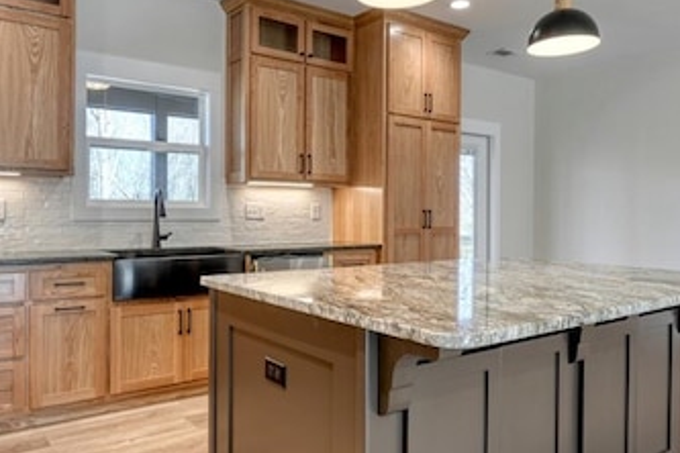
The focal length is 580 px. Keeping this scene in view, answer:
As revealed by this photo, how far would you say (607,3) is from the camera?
417 centimetres

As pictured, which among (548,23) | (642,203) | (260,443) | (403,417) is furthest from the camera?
(642,203)

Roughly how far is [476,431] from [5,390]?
2.45m

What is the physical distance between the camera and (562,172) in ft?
20.7

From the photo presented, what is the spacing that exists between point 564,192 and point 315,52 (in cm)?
334

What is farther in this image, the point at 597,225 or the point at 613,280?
the point at 597,225

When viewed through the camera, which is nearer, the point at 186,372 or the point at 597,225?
the point at 186,372

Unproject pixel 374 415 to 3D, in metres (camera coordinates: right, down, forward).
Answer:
(0.09, 0.48, 1.47)

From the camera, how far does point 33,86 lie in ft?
10.5

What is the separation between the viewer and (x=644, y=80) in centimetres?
557

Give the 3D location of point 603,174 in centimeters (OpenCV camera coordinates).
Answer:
(267, -54, 595)

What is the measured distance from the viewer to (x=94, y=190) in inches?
146

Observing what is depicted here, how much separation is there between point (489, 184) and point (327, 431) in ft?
16.4

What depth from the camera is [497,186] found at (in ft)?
20.4

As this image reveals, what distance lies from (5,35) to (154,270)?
1.53 metres

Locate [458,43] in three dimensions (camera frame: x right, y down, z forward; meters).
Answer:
(0.99, -1.54, 4.85)

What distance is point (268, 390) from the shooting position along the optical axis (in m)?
1.86

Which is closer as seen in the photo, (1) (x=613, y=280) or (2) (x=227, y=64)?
(1) (x=613, y=280)

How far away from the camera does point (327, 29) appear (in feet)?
14.5

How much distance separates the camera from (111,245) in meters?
3.75

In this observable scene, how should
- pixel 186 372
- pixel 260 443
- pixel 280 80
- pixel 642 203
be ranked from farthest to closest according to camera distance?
pixel 642 203 > pixel 280 80 > pixel 186 372 > pixel 260 443

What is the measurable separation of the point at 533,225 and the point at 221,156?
12.9 feet

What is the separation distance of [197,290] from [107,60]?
5.38 ft
